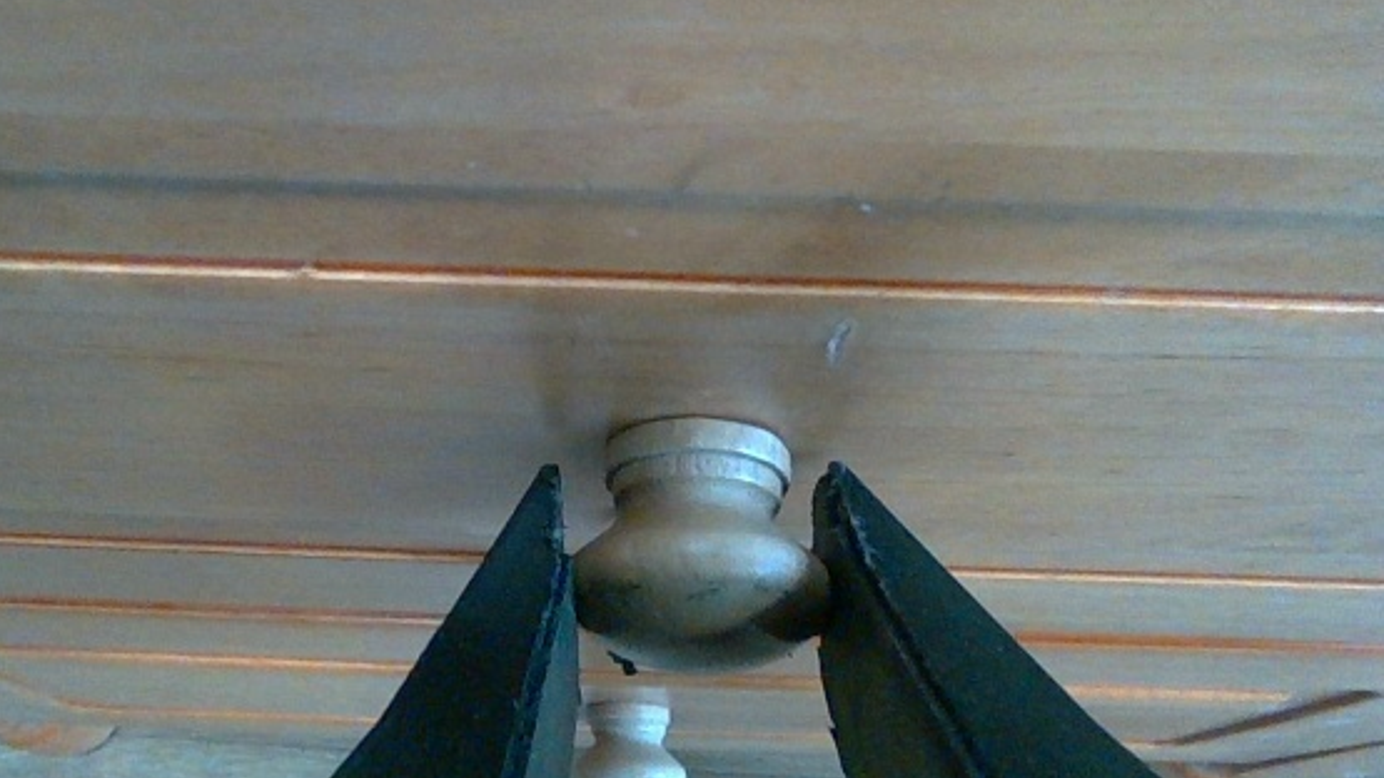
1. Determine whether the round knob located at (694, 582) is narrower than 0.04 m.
Yes
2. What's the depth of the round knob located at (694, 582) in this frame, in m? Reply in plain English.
Its depth is about 0.081 m.
